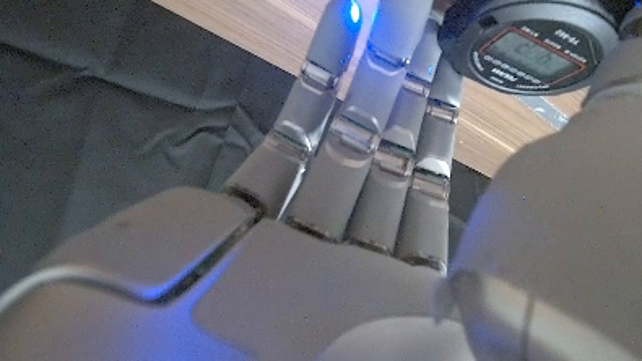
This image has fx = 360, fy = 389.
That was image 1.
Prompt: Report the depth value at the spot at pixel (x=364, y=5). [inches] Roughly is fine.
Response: 7 inches

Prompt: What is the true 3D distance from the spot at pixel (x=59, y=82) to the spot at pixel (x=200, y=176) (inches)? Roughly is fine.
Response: 5 inches

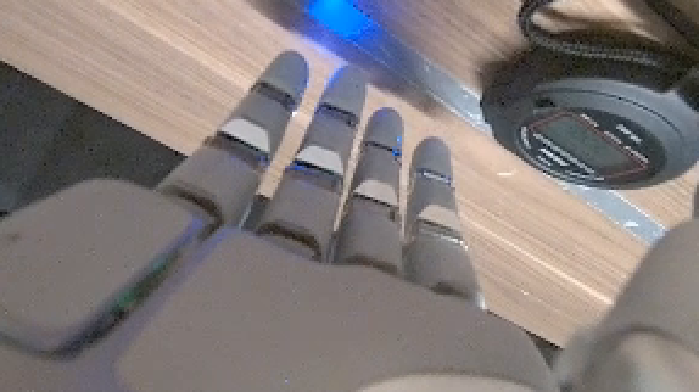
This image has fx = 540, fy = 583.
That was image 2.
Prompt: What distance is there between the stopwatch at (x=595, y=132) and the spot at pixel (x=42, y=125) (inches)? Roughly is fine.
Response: 14 inches

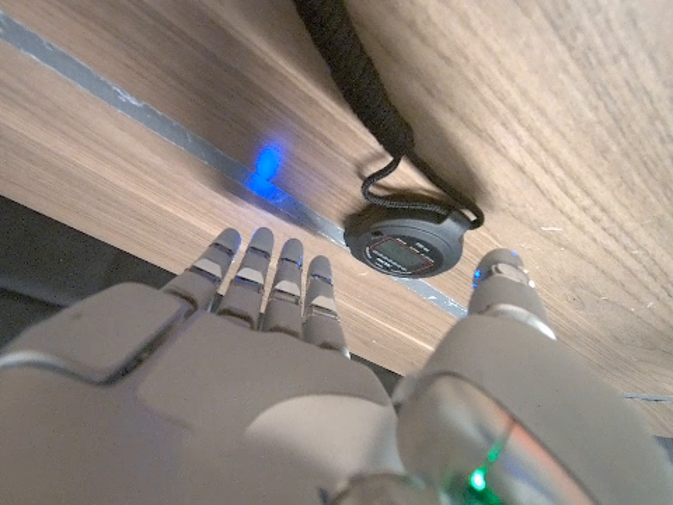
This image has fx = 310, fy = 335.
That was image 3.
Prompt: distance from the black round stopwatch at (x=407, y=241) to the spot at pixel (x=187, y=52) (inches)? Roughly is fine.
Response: 5 inches

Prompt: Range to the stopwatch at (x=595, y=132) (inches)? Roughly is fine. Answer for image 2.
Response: 6 inches

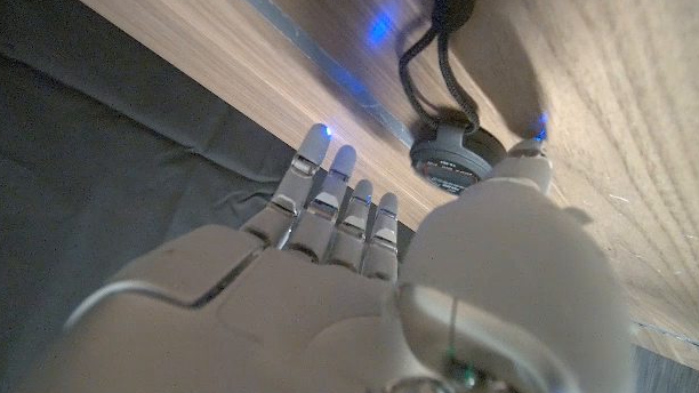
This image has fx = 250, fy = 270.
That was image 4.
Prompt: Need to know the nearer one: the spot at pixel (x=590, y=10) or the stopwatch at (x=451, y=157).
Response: the spot at pixel (x=590, y=10)

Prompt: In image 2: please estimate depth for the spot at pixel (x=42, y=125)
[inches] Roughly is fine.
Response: 15 inches

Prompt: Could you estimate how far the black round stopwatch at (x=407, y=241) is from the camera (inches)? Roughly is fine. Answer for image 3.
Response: 7 inches

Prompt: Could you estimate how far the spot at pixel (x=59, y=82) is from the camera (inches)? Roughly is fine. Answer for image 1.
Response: 13 inches

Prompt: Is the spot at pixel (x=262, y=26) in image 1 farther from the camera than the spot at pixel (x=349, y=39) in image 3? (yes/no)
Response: yes

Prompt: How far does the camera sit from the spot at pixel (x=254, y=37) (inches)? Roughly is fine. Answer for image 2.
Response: 8 inches

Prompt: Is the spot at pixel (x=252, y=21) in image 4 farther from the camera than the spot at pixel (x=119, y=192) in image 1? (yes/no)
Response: no

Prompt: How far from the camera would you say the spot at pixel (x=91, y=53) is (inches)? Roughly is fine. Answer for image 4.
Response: 12 inches

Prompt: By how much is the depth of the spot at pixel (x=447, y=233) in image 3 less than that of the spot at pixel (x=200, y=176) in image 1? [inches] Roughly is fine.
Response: 9 inches

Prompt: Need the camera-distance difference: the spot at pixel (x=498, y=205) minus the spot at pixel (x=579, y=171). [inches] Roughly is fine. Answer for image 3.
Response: 1 inch

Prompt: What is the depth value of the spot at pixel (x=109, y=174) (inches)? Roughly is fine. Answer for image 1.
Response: 14 inches

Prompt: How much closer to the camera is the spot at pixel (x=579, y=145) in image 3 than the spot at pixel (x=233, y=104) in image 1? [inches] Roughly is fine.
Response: 10 inches

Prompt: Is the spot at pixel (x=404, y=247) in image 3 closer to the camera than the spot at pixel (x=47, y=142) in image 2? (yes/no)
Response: yes

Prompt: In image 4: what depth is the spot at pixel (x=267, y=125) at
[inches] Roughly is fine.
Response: 14 inches

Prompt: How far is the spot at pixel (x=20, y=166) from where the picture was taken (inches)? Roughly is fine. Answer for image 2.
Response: 14 inches

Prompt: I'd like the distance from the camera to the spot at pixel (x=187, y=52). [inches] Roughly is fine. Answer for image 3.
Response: 5 inches

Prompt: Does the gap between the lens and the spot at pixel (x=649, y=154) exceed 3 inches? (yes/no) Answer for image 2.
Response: yes

